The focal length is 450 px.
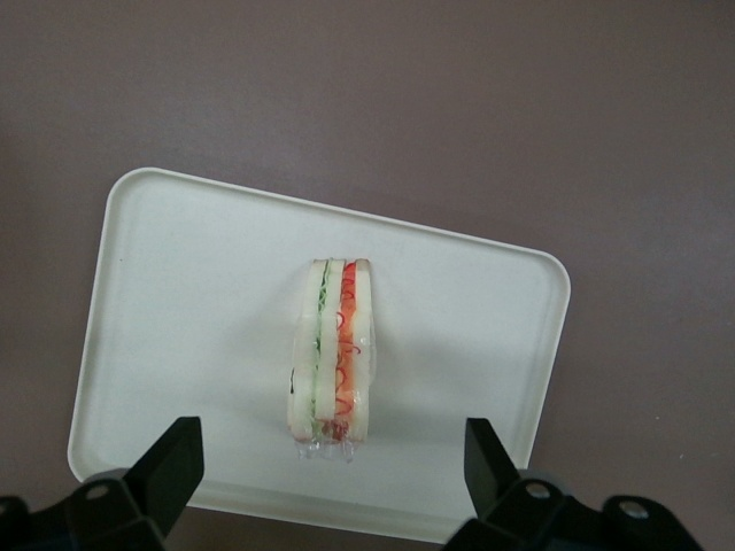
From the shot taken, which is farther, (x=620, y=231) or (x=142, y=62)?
(x=620, y=231)

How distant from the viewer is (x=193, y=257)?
1.174 ft

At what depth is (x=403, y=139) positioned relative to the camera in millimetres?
362

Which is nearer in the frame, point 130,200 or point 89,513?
point 89,513

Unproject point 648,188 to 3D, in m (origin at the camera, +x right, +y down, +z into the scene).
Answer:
(0.239, -0.080, 0.382)

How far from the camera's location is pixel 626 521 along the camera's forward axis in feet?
0.301

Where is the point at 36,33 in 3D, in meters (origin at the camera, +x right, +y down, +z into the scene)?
(-0.252, -0.187, 0.336)

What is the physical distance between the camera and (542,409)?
15.42 inches

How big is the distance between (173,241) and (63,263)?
0.089m

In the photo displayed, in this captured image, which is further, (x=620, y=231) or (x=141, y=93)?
(x=620, y=231)

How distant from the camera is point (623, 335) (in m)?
0.392

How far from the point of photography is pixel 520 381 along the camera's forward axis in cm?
38.7

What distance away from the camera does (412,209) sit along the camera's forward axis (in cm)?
36.8

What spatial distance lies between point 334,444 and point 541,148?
0.938ft

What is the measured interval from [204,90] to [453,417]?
1.107 ft

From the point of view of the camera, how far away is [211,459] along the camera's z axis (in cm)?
37.3

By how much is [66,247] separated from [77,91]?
0.121 m
